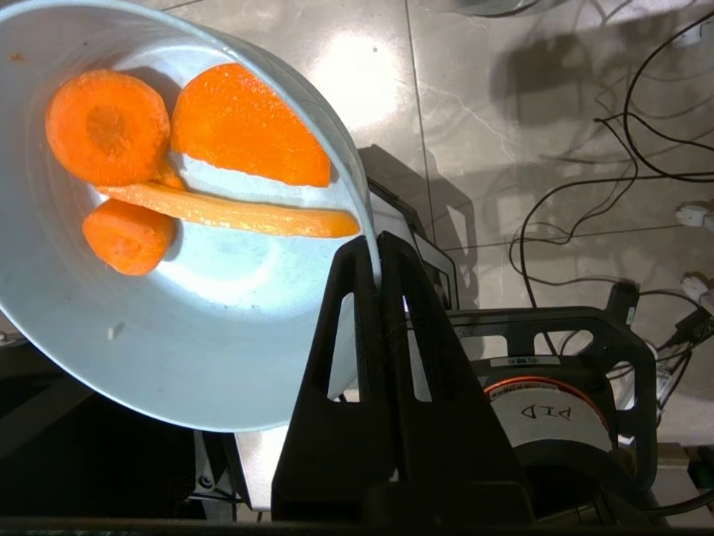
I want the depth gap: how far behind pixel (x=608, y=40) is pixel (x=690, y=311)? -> 18.2 centimeters
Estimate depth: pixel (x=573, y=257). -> 109.8 centimeters
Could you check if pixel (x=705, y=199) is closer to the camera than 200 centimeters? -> Yes
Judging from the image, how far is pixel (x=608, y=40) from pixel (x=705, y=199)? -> 38.5 centimeters
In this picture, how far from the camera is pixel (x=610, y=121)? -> 97.8 centimeters
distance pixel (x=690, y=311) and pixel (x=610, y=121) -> 48.0 centimeters
